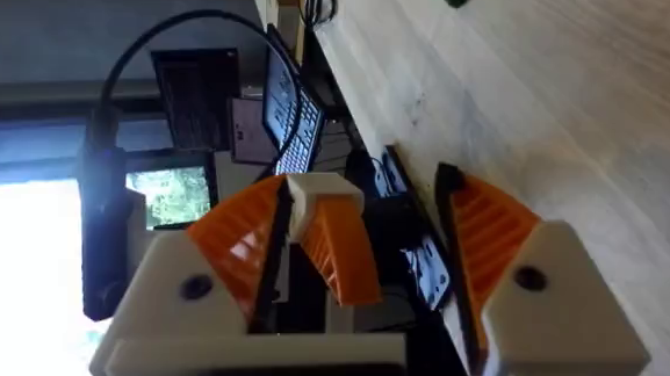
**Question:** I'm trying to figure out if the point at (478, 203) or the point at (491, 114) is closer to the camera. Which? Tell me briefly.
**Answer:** The point at (478, 203) is nearer the lens.

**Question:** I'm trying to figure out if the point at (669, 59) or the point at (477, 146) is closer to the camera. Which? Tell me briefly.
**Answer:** The point at (669, 59) is nearer the lens.

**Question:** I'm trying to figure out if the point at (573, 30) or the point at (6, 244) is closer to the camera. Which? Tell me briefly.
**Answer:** The point at (573, 30) is nearer the lens.

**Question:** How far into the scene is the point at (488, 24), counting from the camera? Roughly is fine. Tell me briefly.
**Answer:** It's about 13 inches away.

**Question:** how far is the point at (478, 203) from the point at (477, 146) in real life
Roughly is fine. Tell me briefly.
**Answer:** Somewhere around 8 inches.

